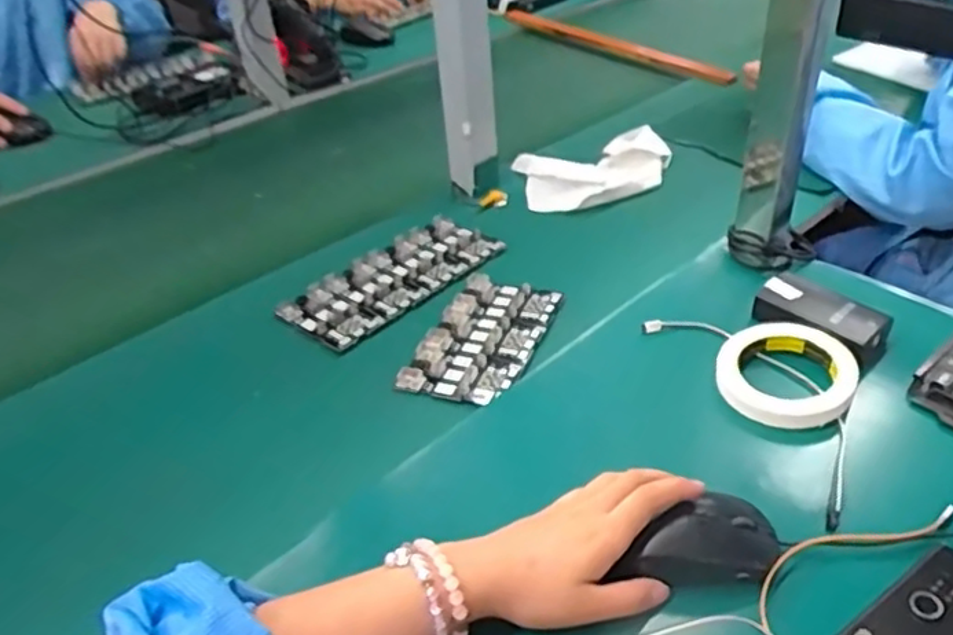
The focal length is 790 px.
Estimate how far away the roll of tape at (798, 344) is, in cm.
61.7
